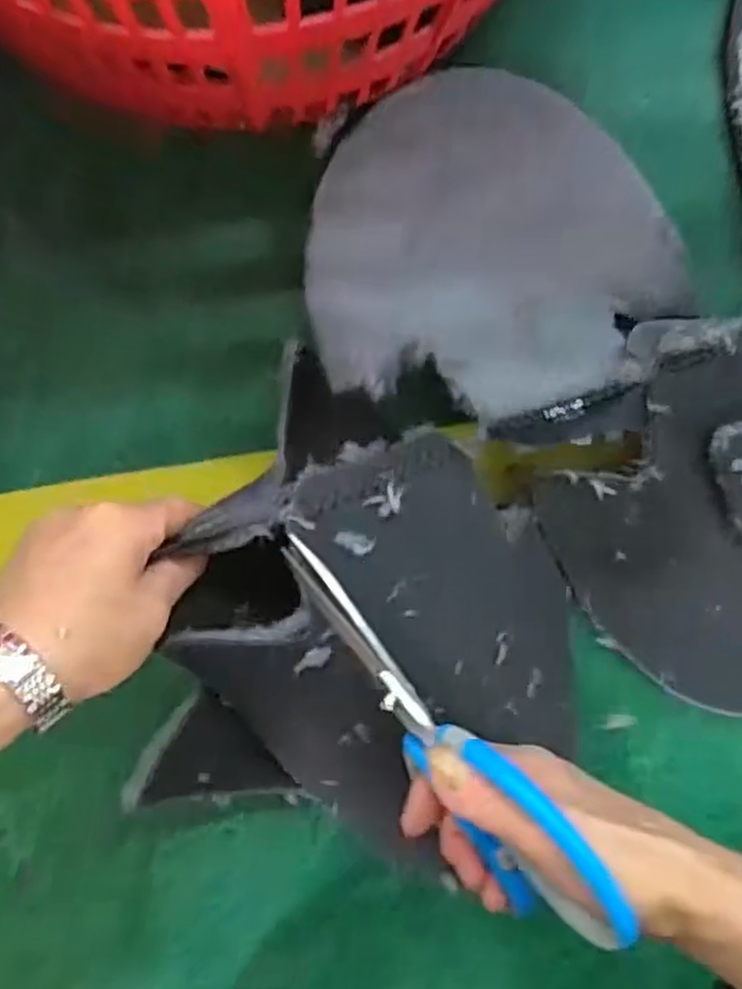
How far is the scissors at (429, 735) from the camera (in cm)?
29.8
